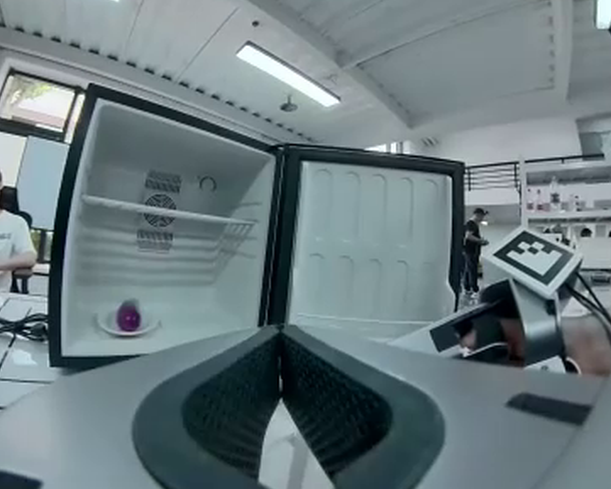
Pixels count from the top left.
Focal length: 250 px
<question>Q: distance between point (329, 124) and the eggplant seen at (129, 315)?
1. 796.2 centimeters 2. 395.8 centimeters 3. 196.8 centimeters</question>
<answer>2</answer>
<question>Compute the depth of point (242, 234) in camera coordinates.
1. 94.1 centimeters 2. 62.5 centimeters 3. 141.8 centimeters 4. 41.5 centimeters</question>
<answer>2</answer>
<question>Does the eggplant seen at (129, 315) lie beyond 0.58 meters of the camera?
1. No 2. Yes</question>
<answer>1</answer>
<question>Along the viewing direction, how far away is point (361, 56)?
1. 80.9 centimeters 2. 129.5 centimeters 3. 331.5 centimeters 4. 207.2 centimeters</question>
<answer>4</answer>
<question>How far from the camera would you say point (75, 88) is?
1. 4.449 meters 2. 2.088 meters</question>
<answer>2</answer>
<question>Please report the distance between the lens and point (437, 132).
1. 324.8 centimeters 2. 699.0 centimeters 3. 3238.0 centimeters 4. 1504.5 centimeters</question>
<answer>1</answer>
